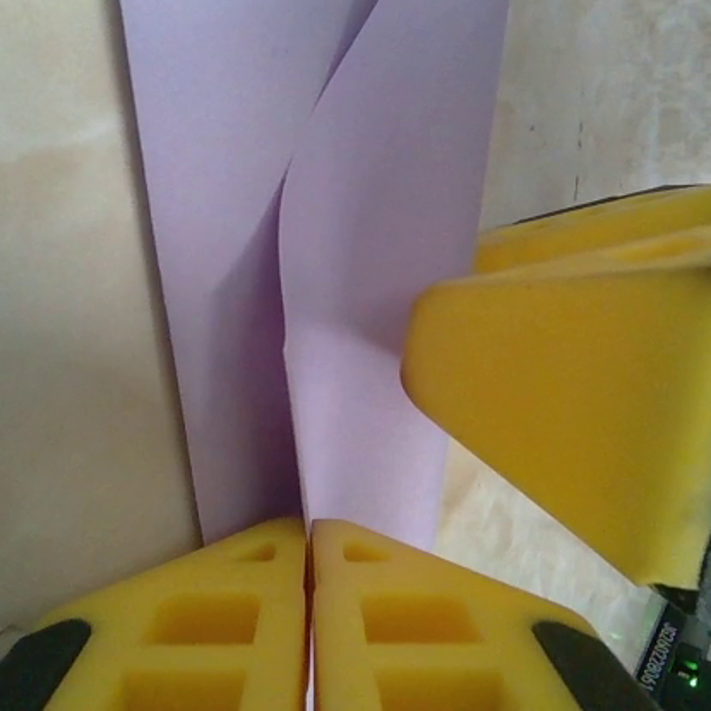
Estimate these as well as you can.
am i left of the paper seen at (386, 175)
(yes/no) Yes.
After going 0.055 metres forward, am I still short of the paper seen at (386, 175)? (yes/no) No.
